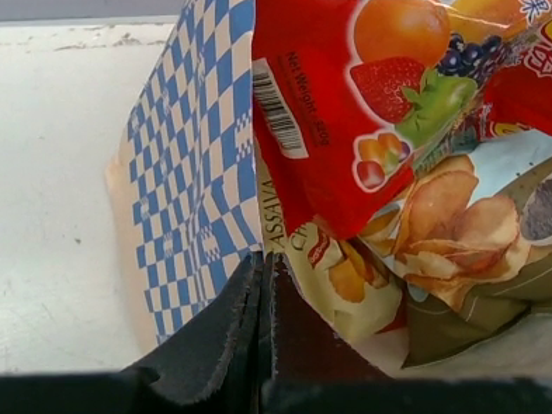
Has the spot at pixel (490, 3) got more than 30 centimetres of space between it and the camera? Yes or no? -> No
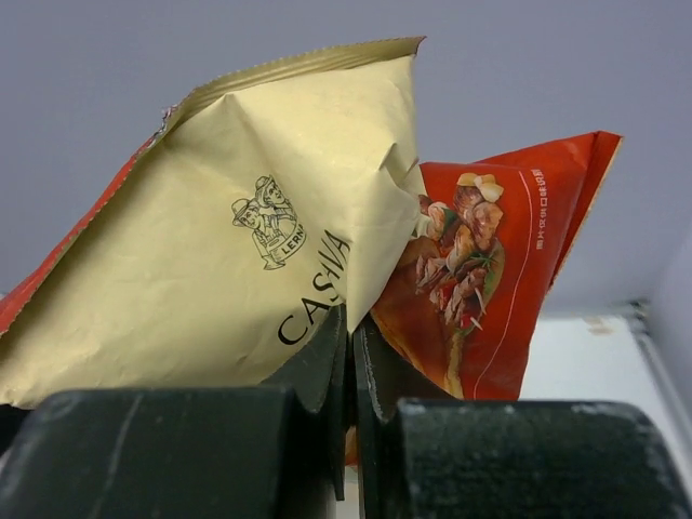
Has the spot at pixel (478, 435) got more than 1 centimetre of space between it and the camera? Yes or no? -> Yes
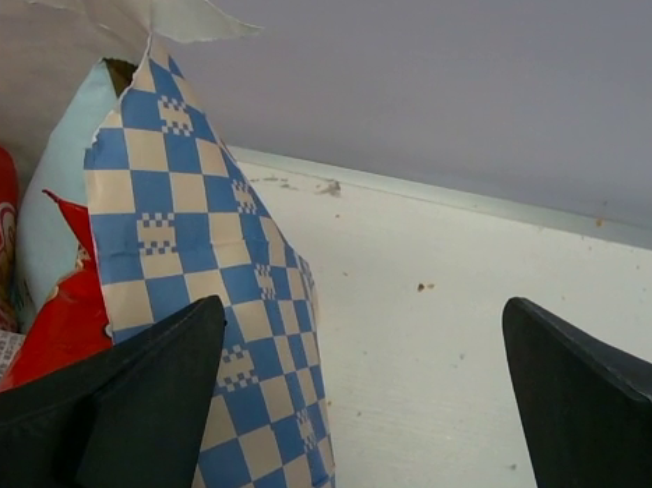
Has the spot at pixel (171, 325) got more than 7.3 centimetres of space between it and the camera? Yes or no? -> Yes
